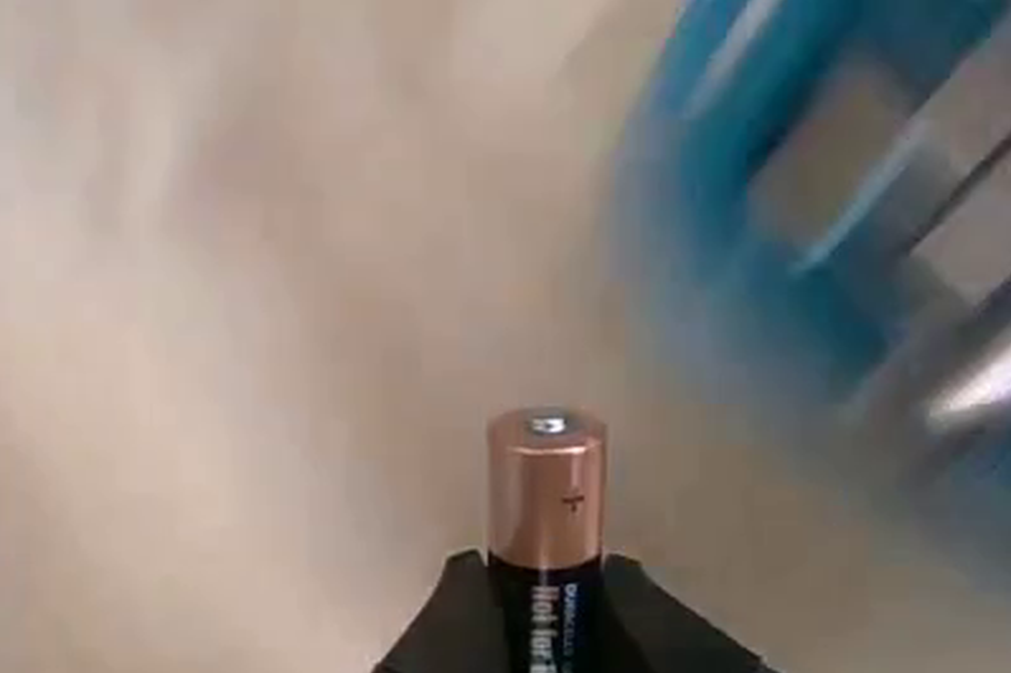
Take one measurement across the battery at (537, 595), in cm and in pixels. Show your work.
True size ≈ 1.2 cm
Endpoints: (496, 595), (600, 595)
Size in pixels = 600 − 496 = 104 px
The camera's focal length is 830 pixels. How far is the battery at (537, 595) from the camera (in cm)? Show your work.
Distance from the camera = focal length × true size ÷ size in pixels = 830 × 1.2 ÷ 104 = 9.6 cm
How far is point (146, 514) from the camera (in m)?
0.192
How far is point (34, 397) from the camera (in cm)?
19.7
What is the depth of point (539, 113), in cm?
16.5
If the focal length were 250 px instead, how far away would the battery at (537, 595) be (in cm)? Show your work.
Distance from the camera = focal length × true size ÷ size in pixels = 250 × 1.2 ÷ 104 = 2.9 cm
